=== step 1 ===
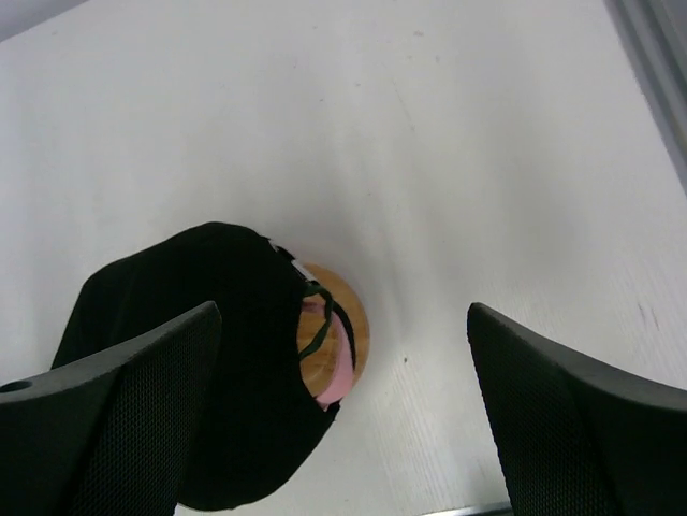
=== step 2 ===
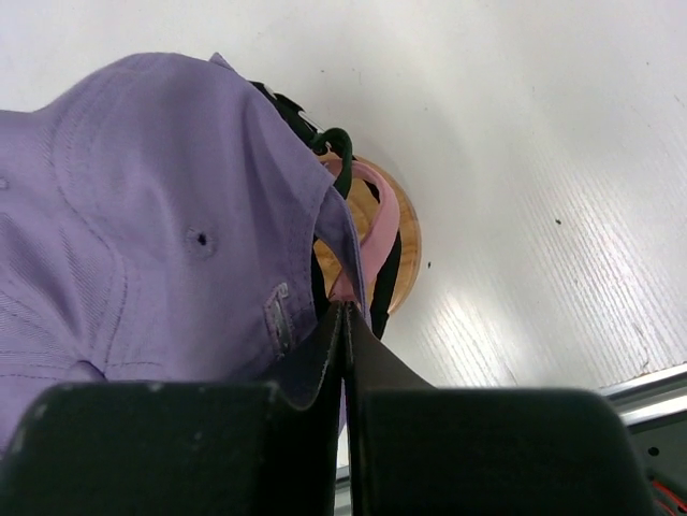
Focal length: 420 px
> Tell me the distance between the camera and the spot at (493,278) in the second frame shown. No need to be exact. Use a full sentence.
The photo places the spot at (493,278) in the second frame shown at a depth of 0.32 m.
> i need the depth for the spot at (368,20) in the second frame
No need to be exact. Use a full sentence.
The camera depth at the spot at (368,20) in the second frame is 0.34 m.
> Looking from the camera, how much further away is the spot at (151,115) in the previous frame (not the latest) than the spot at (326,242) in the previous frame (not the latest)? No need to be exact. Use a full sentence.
Compared with the spot at (326,242) in the previous frame (not the latest), the spot at (151,115) in the previous frame (not the latest) is farther from the lens by 0.07 m.
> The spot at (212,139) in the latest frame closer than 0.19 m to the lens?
yes
